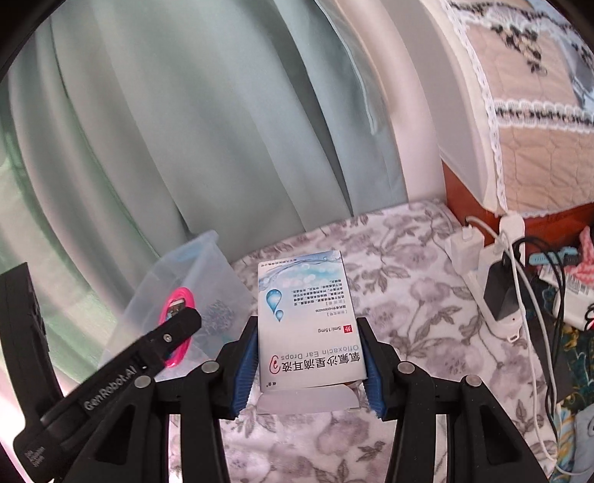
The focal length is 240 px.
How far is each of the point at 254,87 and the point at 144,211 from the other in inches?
14.52

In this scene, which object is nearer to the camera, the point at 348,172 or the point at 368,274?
the point at 368,274

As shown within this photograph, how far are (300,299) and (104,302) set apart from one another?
0.51 m

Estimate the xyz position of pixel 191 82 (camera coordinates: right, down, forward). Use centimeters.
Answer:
(-19.4, -29.4, 32.9)

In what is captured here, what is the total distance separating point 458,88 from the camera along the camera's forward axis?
0.617 ft

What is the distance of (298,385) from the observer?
83mm

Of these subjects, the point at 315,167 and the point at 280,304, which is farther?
the point at 315,167

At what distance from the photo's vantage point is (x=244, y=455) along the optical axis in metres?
0.21

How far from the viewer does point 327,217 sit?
50.9cm

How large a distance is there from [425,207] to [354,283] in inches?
9.27

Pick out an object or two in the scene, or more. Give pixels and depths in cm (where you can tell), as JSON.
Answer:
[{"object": "bin", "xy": [193, 273], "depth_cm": 32.0}, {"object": "pink disc", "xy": [178, 308]}, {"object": "blanket", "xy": [408, 296], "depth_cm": 30.8}, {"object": "quilted cover", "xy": [531, 104]}]

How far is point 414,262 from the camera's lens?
35.1 centimetres

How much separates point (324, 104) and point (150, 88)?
327mm

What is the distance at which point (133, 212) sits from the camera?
457mm

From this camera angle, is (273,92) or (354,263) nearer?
(273,92)

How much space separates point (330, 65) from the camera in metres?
0.30

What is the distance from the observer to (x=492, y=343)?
189mm

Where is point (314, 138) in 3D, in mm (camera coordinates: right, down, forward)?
(29, -181, 387)
